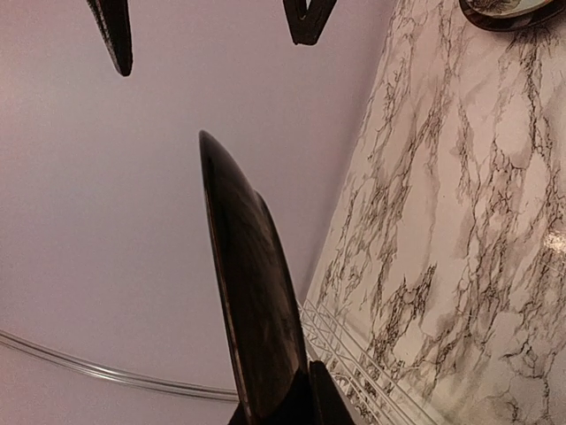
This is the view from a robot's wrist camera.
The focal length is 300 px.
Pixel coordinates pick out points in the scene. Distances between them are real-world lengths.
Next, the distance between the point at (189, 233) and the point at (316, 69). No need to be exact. 42 cm.
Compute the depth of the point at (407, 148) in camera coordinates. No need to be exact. 40 cm.
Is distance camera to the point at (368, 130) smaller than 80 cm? Yes.
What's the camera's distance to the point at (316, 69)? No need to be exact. 55 cm.
